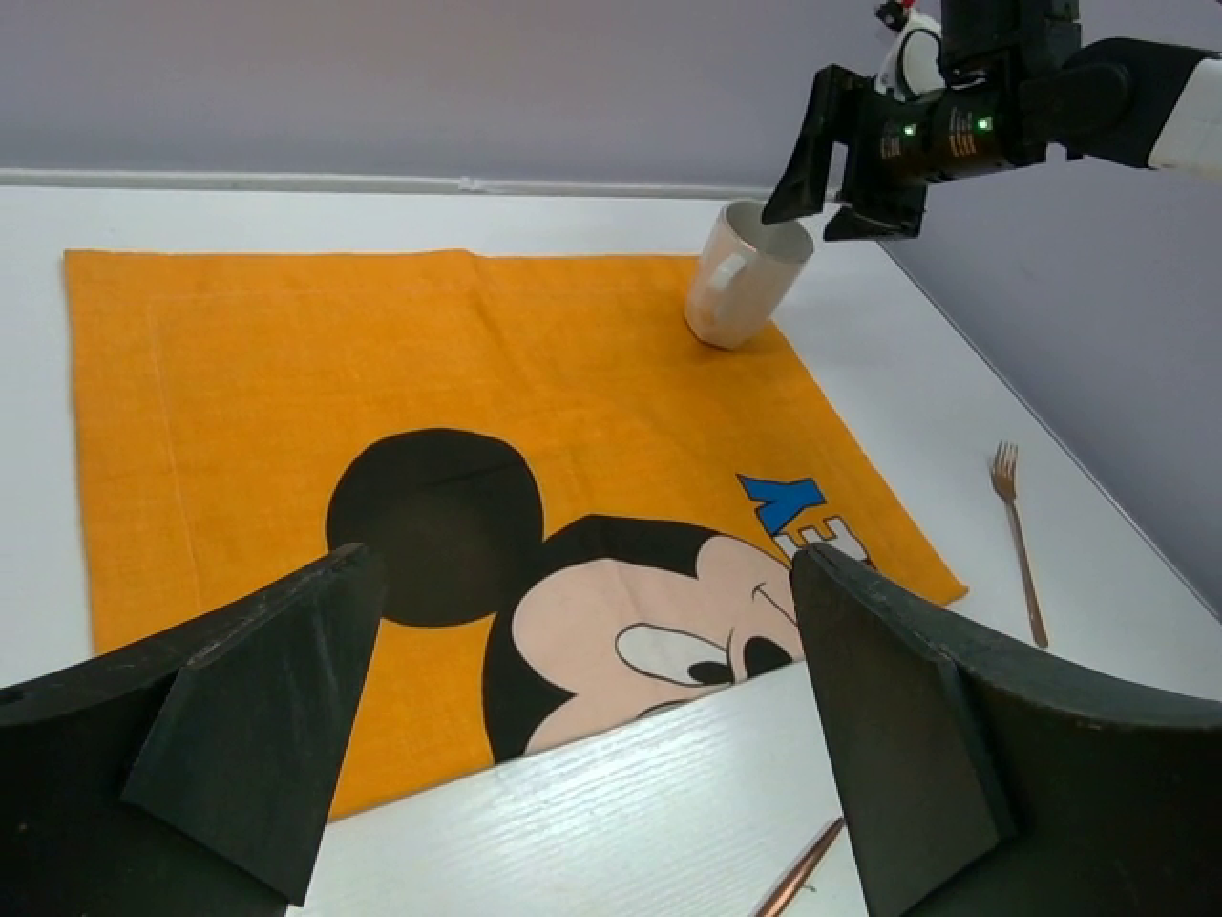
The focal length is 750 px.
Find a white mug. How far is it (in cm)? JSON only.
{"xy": [753, 262], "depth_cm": 59.4}
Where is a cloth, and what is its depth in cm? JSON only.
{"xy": [587, 491], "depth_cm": 52.2}
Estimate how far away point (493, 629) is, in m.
0.44
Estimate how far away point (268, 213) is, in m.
0.60
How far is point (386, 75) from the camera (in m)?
0.62
